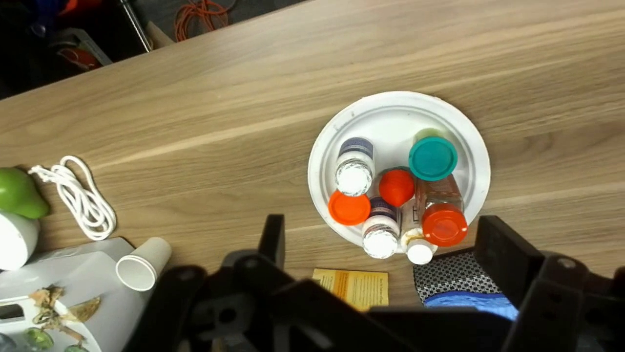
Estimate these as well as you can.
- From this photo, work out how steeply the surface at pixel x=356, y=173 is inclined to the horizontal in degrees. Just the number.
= 9
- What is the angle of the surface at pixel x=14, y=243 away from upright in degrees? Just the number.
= 81
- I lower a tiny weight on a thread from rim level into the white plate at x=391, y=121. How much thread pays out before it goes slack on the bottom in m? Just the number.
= 0.020
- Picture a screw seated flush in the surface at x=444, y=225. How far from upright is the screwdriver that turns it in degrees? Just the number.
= 5
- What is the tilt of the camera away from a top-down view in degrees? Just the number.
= 27
